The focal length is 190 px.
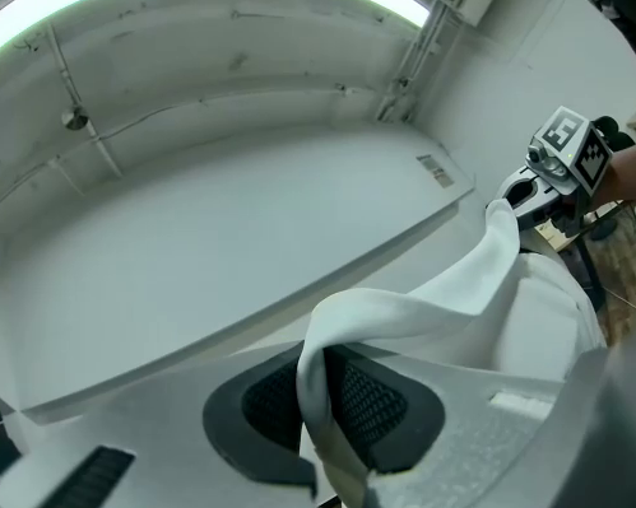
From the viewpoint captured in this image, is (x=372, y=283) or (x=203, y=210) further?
(x=372, y=283)

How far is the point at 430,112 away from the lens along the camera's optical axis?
7.812 feet

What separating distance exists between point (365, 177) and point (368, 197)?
26.4 centimetres

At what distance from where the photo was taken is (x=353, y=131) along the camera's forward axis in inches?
82.41

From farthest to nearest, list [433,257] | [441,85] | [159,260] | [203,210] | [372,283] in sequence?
[441,85] → [433,257] → [372,283] → [203,210] → [159,260]

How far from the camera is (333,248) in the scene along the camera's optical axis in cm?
136.1

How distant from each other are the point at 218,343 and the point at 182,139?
1714mm

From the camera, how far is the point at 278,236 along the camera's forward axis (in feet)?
4.28

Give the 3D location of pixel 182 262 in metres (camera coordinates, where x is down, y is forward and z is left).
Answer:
(0.063, 1.077, 0.847)

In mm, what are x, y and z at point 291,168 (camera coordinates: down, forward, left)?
(-747, 1592, 236)

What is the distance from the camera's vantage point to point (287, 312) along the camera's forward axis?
4.101 feet

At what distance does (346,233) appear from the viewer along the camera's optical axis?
1442mm

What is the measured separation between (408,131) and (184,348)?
3.60m

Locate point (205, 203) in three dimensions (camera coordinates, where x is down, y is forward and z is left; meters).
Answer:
(-0.367, 1.276, 0.823)

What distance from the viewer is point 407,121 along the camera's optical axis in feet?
8.77

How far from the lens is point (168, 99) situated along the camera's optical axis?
1067mm

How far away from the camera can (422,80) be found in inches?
83.12

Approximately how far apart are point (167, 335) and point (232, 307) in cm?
41.7

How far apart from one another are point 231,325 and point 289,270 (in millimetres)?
479

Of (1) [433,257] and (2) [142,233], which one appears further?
(1) [433,257]

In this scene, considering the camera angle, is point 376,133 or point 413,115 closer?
point 376,133

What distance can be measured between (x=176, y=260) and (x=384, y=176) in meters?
1.96

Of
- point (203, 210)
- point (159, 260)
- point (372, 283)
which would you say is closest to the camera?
point (159, 260)
